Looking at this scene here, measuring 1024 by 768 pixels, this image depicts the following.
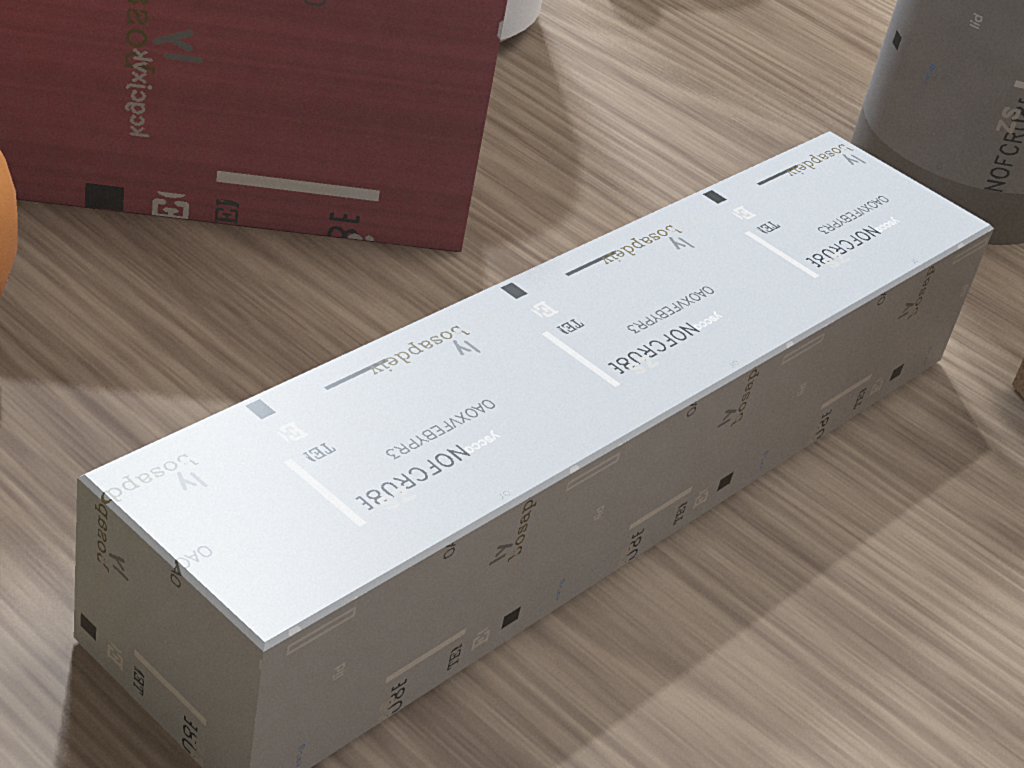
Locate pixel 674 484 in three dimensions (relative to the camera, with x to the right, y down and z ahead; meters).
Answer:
(0.029, 0.018, 0.317)

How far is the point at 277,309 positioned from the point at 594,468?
0.10m

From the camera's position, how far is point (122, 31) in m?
0.35

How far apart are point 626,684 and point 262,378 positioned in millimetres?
97

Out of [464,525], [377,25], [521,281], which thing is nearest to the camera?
[464,525]

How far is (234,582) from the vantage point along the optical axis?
0.25 metres

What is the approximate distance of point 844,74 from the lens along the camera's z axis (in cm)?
49.0

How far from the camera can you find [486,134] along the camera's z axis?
0.43 metres

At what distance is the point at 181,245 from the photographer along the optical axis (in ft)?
1.23

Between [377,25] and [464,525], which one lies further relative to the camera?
[377,25]

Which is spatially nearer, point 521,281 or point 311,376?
point 311,376

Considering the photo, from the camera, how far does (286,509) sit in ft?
0.87

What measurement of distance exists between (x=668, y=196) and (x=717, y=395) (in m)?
0.12

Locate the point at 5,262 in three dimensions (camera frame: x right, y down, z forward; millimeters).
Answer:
(-90, -22, 316)

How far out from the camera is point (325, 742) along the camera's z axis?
272mm

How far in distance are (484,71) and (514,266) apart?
4.8cm

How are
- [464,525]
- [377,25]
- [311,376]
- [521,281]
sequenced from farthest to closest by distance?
[377,25] > [521,281] > [311,376] > [464,525]

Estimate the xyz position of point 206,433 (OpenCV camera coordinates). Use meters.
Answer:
(-0.047, 0.008, 0.275)

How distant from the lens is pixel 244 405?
0.28 metres

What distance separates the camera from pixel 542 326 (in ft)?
1.02

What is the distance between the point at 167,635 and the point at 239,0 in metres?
0.14

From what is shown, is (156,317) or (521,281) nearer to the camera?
(521,281)

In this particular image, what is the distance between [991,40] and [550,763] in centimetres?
20.8
